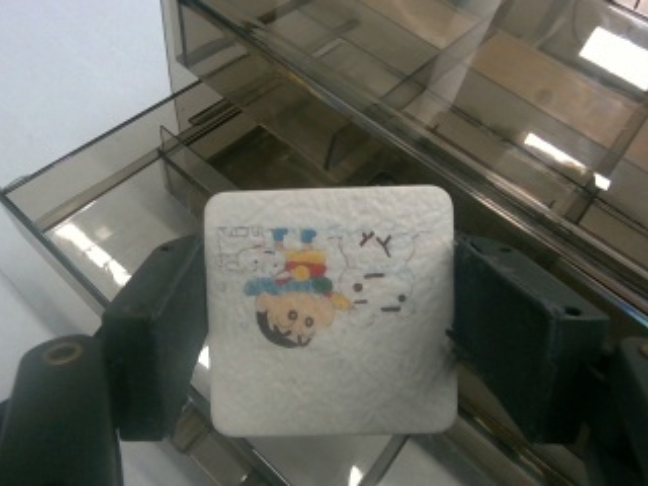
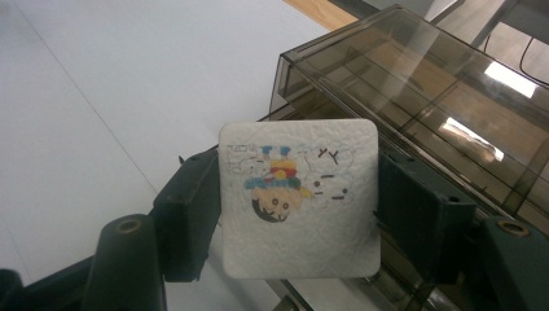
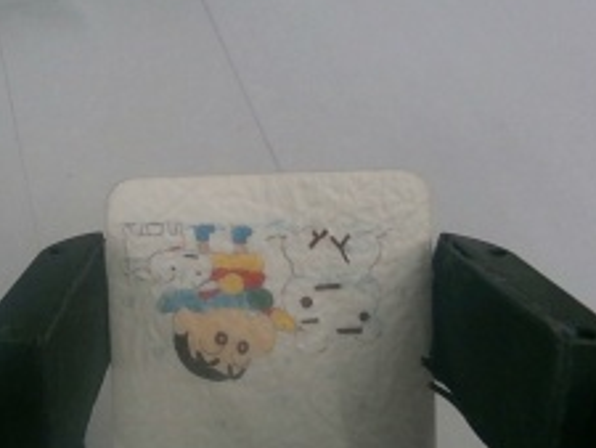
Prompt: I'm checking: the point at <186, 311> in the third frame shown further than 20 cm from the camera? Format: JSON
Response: {"result": false}

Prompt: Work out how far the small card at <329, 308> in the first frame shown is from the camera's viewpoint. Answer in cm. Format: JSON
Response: {"result_cm": 8.6}

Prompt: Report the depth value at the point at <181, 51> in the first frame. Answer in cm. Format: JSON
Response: {"result_cm": 16.2}

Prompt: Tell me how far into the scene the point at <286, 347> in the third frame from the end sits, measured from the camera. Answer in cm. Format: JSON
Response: {"result_cm": 8.5}

